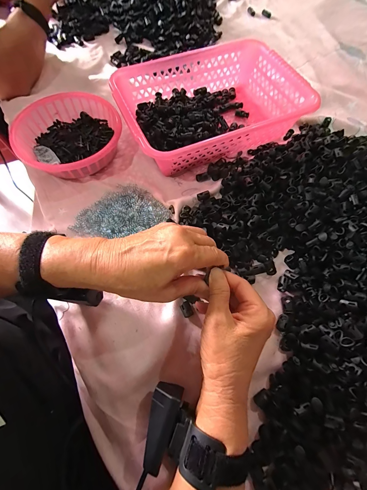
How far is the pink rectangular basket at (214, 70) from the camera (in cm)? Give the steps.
Endpoints: (128, 129), (299, 74)
Physical size: about 32.1 cm
Size in pixels = sqrt((299 - 128)^2 + (129 - 74)^2) = 180 px
Focal length: about 220 px
Distance from the camera = focal length * physical size / size in pixels = 220 * 32.1 / 180 = 39.2 cm
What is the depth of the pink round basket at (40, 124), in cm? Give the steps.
Endpoints: (9, 134), (121, 134)
Physical size: about 19.3 cm
Size in pixels = 121 - 9 = 112 px
Distance from the camera = focal length * physical size / size in pixels = 220 * 19.3 / 112 = 37.9 cm
